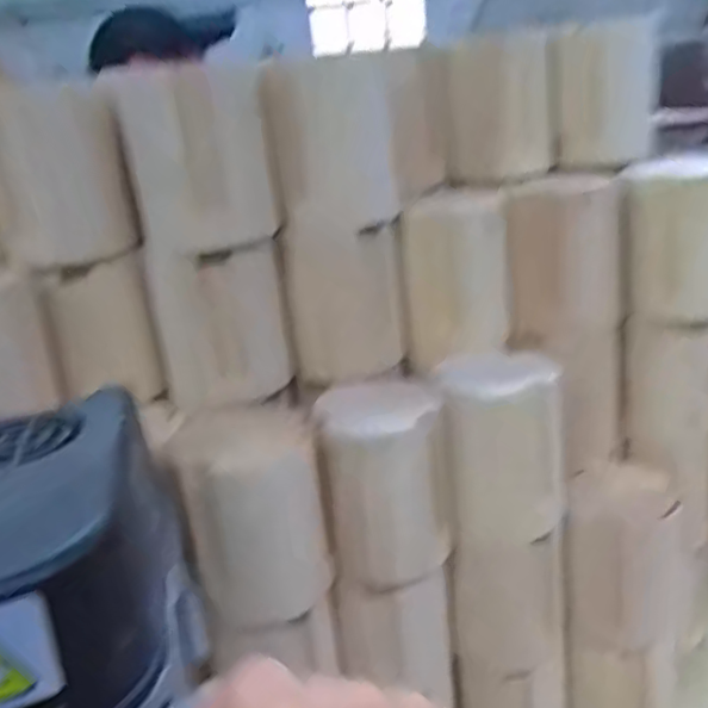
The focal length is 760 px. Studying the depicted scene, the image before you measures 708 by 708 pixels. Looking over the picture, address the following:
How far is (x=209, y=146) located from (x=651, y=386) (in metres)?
0.351

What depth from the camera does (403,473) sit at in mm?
430

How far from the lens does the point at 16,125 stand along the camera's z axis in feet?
1.544

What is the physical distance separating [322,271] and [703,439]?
12.11 inches

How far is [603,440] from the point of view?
0.544m

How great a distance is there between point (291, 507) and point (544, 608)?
7.79 inches

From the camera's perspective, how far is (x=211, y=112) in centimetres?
41.9

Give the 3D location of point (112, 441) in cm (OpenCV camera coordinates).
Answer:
(-9.5, 3.4, 29.8)

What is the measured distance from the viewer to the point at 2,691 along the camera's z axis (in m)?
0.214

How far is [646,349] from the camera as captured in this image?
21.31 inches

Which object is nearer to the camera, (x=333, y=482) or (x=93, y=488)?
(x=93, y=488)

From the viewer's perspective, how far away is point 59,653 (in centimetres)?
22.1

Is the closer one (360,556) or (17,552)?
(17,552)

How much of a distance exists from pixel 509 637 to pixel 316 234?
28.9 centimetres

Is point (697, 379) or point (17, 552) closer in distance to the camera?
point (17, 552)

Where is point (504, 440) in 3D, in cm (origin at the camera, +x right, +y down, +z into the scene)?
(9.0, 5.1, 45.0)

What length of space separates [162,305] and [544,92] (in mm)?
317

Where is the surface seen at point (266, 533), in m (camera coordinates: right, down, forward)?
(-0.046, 0.095, 0.399)

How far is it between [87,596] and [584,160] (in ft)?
1.615

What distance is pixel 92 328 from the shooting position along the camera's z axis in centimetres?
47.5

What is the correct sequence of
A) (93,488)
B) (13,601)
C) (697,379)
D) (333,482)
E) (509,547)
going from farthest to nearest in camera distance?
(697,379) > (509,547) > (333,482) > (93,488) > (13,601)

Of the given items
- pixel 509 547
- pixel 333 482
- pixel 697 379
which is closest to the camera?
pixel 333 482

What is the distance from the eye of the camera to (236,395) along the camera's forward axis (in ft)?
1.534
